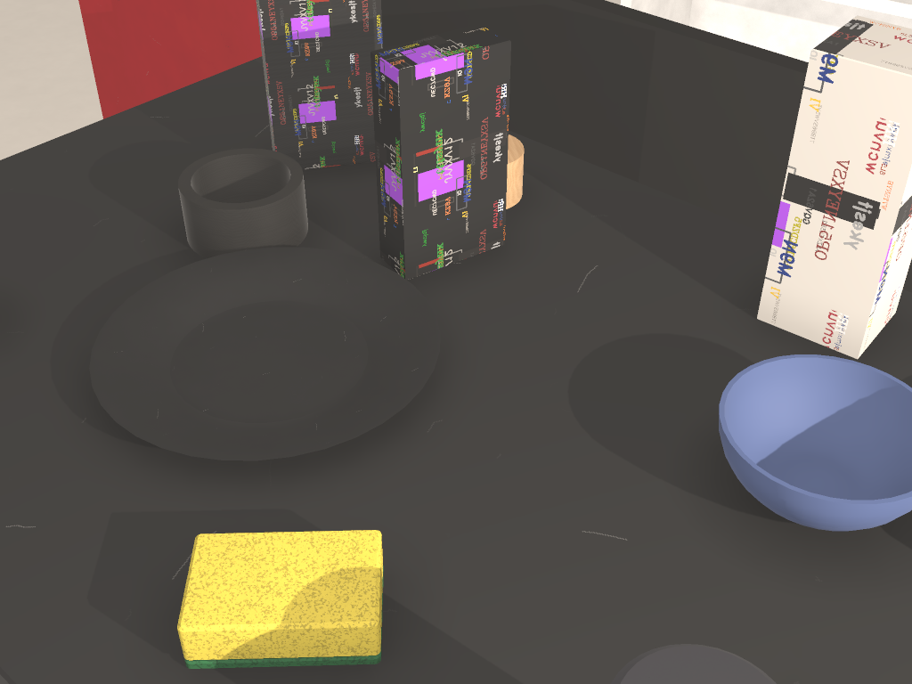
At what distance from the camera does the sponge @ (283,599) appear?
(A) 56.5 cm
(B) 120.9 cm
A
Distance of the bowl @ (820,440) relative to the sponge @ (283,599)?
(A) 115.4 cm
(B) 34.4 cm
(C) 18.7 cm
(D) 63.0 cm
B
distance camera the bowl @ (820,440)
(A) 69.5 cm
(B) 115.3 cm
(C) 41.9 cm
A
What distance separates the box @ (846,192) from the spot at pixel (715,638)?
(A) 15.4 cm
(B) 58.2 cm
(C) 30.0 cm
C
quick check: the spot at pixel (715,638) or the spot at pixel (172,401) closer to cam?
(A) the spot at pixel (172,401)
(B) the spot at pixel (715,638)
B
